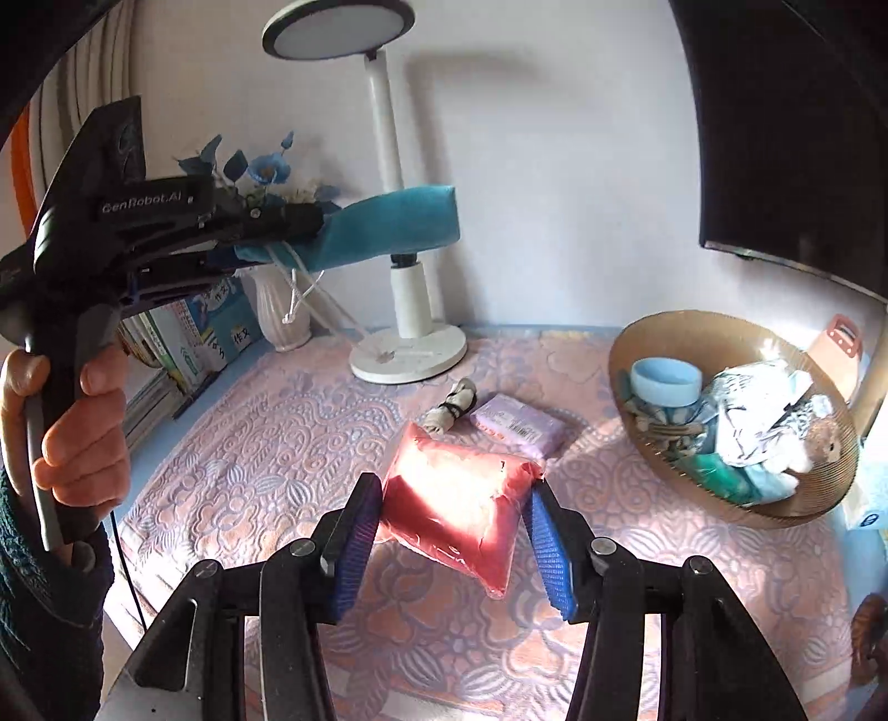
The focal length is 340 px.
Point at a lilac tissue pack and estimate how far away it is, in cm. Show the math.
Pixel: (519, 425)
Endpoints: (476, 408), (560, 447)
Apparent span = sqrt((560 - 476)^2 + (447 - 408)^2) = 93 px
True span: about 8.6 cm
Depth = focal length * true span / apparent span = 340 * 8.6 / 93 = 31.4 cm
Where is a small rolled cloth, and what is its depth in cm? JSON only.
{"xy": [453, 411], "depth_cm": 32.4}
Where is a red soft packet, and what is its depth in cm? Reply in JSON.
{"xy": [461, 505], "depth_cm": 11.0}
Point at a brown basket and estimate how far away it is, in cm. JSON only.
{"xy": [694, 339], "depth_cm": 31.0}
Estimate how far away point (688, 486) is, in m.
0.169
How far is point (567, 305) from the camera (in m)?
0.468
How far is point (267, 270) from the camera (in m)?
0.487
